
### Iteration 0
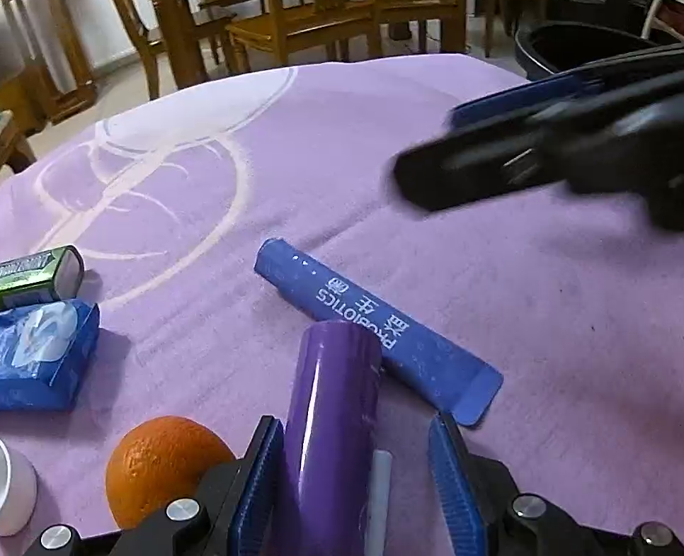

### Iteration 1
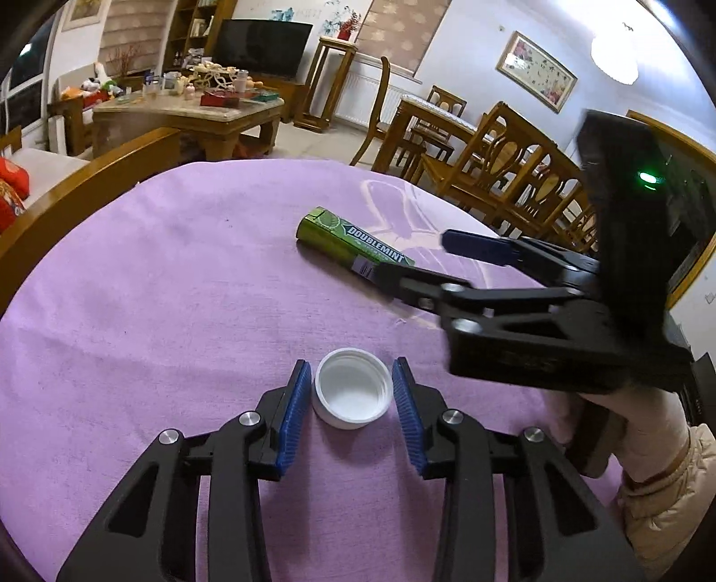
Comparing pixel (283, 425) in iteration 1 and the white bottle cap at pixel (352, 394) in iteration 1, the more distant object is the white bottle cap at pixel (352, 394) in iteration 1.
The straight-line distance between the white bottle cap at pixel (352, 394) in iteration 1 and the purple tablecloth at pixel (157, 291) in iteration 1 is 4.7 inches.

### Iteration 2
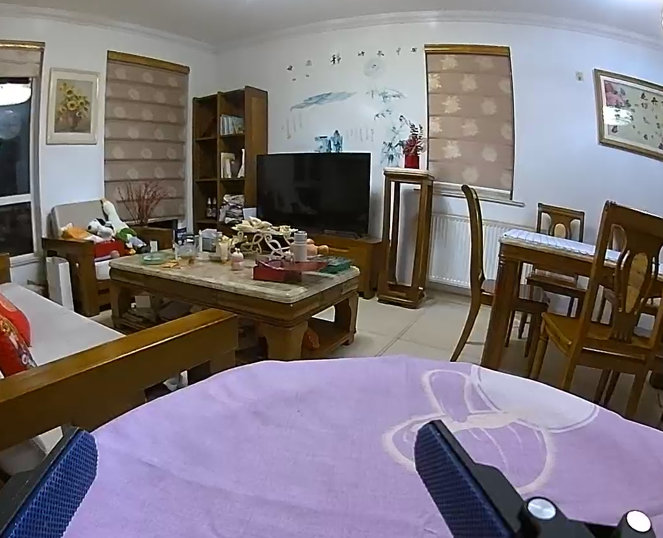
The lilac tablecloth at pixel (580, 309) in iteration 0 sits 5.5 inches from the camera.
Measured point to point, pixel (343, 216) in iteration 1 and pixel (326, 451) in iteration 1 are 7.2 inches apart.
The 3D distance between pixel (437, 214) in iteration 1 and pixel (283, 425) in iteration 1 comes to 11.1 inches.
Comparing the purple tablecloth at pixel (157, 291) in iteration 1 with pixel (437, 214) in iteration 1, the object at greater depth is pixel (437, 214) in iteration 1.
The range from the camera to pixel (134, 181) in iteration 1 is 21.9 inches.
